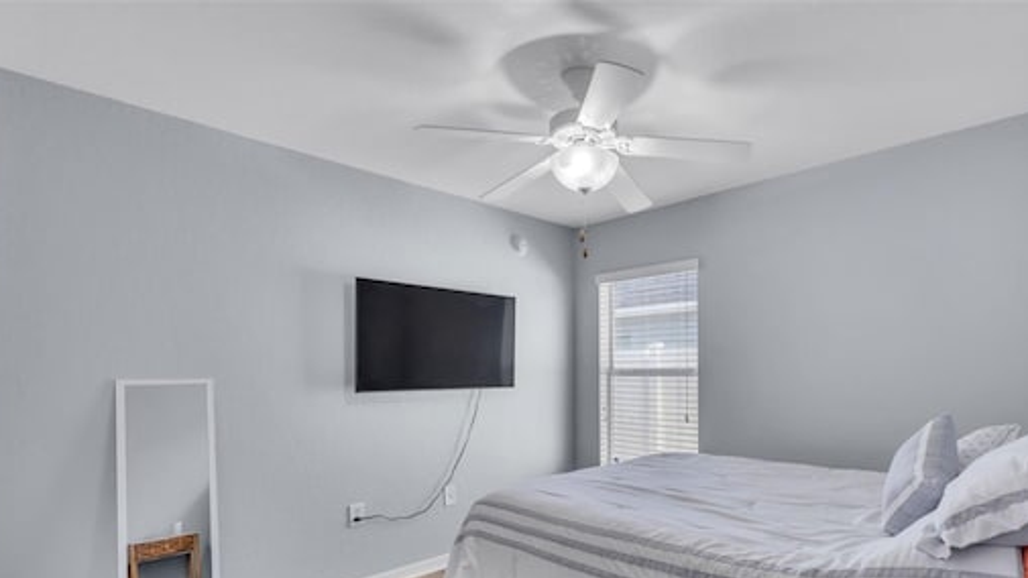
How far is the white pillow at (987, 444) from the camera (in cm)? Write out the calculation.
Endpoints: (959, 459), (1020, 425)
True span ≈ 25.3 cm
Span in the image = √((1020 - 959)² + (459 - 425)²) = 70 px
Focal length ≈ 580 px
Distance from the camera = focal length · true span / span in the image = 580 · 25.3 / 70 = 209.6 cm
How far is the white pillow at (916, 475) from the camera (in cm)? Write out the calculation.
Endpoints: (954, 424), (882, 531)
True span ≈ 38.0 cm
Span in the image = √((954 - 882)² + (531 - 424)²) = 129 px
Distance from the camera = focal length · true span / span in the image = 580 · 38.0 / 129 = 170.9 cm
